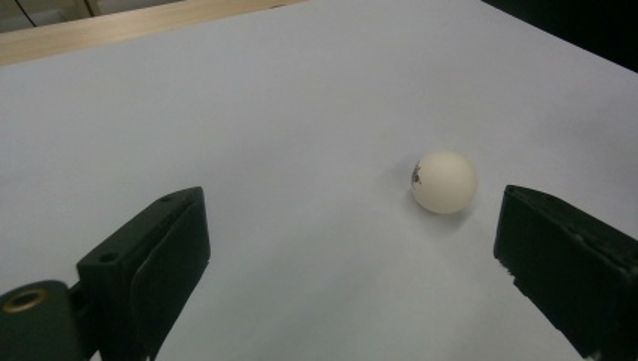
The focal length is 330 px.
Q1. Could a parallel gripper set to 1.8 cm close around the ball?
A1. No

